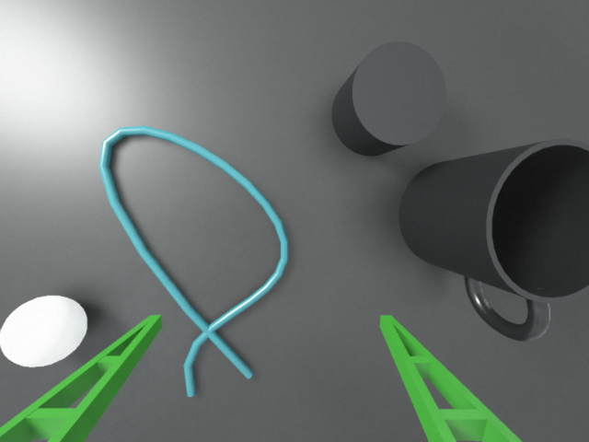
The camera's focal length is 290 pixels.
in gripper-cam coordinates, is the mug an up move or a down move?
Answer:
Up.
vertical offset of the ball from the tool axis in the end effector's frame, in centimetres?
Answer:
Down by 2.7 cm.
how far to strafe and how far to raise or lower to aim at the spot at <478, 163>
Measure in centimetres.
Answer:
Right by 11.4 cm; up by 6.1 cm.
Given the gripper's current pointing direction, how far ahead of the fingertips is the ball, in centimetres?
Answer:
About 2.8 cm.
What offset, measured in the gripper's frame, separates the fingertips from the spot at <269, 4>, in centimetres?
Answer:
Left by 0.8 cm; up by 16.4 cm; forward by 12.4 cm.
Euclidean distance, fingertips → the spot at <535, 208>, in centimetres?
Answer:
About 19.7 cm.
